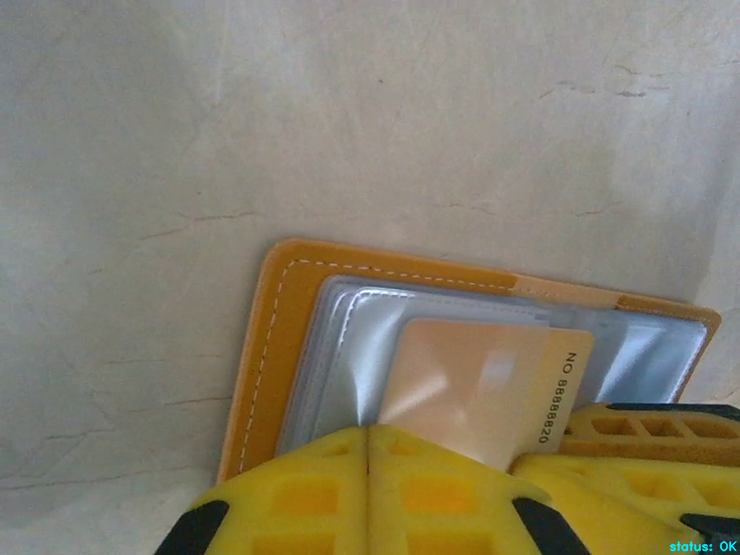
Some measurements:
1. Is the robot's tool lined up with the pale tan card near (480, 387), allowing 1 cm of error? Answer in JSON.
{"value": false}
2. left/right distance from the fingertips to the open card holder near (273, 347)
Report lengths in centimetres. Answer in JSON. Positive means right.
{"right_cm": -1.7}
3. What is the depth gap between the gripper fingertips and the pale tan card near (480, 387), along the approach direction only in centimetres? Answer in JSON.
{"value_cm": 1.0}
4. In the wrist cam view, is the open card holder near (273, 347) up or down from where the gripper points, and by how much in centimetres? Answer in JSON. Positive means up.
{"up_cm": 2.6}
